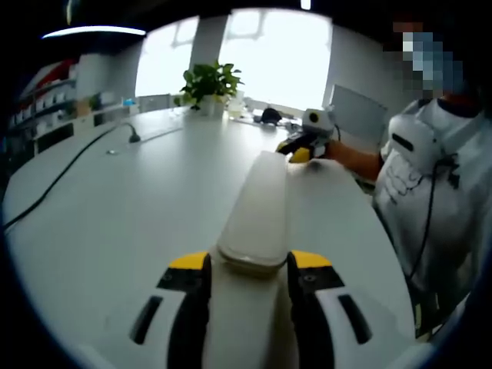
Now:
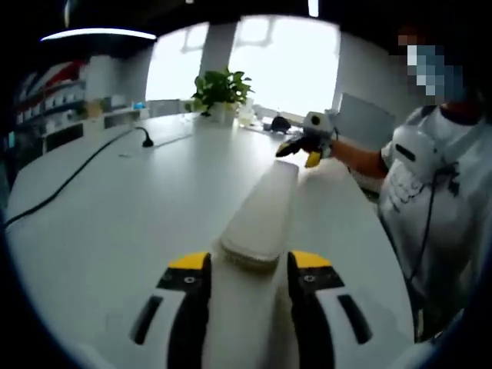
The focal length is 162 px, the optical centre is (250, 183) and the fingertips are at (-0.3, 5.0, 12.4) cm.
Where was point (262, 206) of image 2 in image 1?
[257, 202]
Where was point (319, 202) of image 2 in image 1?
[315, 198]
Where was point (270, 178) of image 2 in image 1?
[263, 172]
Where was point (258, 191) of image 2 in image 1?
[252, 185]
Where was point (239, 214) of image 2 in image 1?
[235, 212]
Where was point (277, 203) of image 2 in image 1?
[270, 199]
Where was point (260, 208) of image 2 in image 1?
[256, 205]
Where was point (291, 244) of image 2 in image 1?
[290, 244]
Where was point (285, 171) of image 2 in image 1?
[278, 164]
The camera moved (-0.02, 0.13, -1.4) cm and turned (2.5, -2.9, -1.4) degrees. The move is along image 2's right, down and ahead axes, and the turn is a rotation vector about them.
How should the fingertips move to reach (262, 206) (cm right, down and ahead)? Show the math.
In image 1: (257, 202)
Lens distortion: small
With the camera's turn undone = (257, 202) rotated by (-2.5, 2.9, 1.4) degrees = (265, 210)
Shift in y = 210 - 206 = 4 px, too small to triangulate
Depth ≈ 18.5 cm
Right of the camera = (x - centre x) × depth / focal length = (262 - 250) × 18.5 / 162 = 1.4 cm
Down from the camera = (y - centre y) × depth / focal length = (206 - 183) × 18.5 / 162 = 2.6 cm
Offset = (right, down, depth) - fingertips = (1.4, 2.6, 18.5) - (-0.3, 5.0, 12.4) = (1.7, -2.4, 6.1) cm
Between the fingers? no
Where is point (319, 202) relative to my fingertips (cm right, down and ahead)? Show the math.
In image 1: (315, 198)
Lens distortion: small
With the camera's turn undone = (315, 198) rotated by (-2.5, 2.9, 1.4) degrees = (325, 207)
Shift in x = 325 - 319 = 6 px, too small to triangulate
Depth ≈ 26.4 cm
Right of the camera ≈ 12.1 cm
Down from the camera ≈ 3.4 cm
Offset = (right, down, depth) - fingertips = (12.1, 3.4, 26.4) - (-0.3, 5.0, 12.4) = (12.4, -1.6, 14.0) cm
Between the fingers? no
